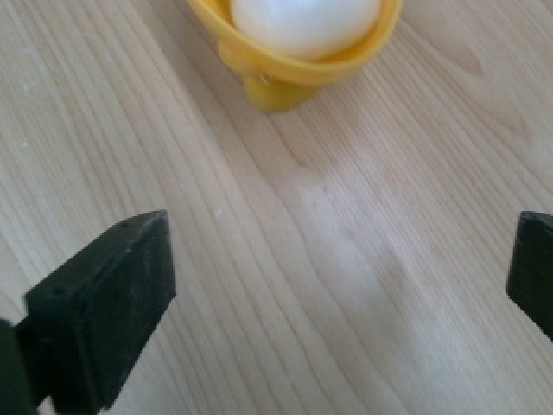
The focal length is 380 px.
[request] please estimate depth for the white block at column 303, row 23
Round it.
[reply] 5 inches
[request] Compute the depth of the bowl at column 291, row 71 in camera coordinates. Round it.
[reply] 5 inches
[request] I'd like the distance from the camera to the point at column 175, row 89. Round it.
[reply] 7 inches
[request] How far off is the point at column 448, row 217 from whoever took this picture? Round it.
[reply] 6 inches
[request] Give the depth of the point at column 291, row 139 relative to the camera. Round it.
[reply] 6 inches
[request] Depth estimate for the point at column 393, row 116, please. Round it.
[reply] 6 inches
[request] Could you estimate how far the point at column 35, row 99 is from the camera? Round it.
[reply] 7 inches
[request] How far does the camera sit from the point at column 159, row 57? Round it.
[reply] 7 inches
